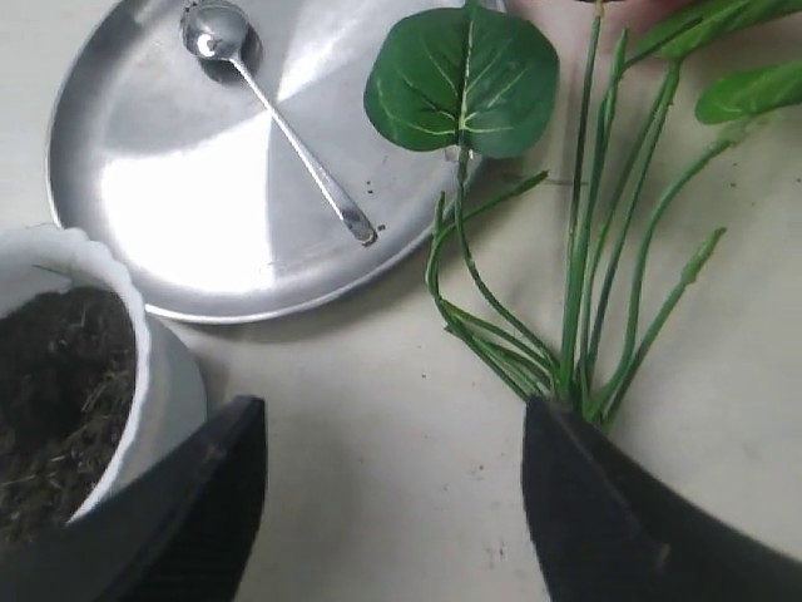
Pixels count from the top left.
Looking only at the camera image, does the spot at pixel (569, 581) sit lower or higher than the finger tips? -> lower
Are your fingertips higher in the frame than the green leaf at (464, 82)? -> no
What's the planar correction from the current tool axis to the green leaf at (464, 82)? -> right: 2.8 centimeters, up: 5.8 centimeters
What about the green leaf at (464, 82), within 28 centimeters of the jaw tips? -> yes
